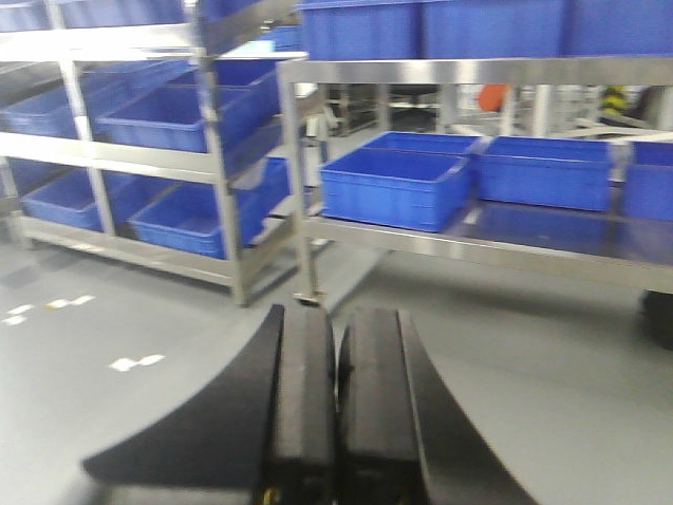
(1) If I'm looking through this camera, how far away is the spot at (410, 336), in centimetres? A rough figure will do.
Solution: 11 centimetres
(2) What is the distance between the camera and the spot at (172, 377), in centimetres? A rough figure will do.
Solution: 157 centimetres
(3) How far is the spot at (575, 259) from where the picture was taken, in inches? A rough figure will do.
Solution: 60 inches
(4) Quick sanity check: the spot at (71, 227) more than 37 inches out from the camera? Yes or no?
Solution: yes
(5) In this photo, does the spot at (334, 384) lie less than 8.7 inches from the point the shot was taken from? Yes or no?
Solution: yes
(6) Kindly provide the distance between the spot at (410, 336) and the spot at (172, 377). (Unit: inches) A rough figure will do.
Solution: 62 inches
